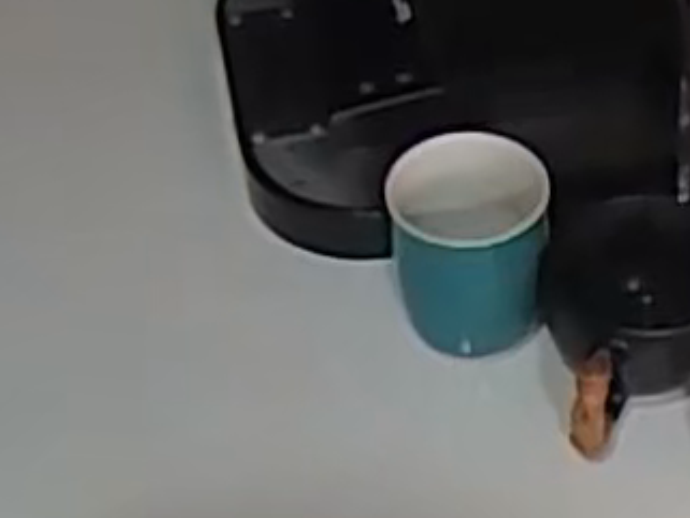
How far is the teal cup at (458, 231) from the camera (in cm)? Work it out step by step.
Opposite edges: (469, 130), (469, 358)
Actual span: about 9.5 cm
Span in the image = 358 - 130 = 228 px
Focal length: about 1510 px
Distance from the camera = focal length * actual span / span in the image = 1510 * 9.5 / 228 = 62.9 cm
